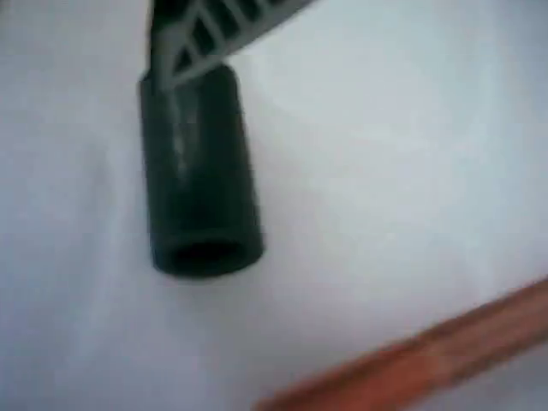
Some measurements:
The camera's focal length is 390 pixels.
the spot at pixel (447, 115) camera distance: 14.7 centimetres
